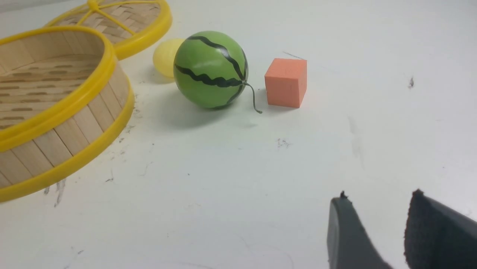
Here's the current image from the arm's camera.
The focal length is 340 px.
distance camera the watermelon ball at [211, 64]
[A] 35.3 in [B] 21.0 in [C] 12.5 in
C

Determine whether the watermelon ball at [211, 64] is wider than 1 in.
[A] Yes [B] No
A

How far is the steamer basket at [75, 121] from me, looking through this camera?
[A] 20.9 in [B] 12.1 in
B

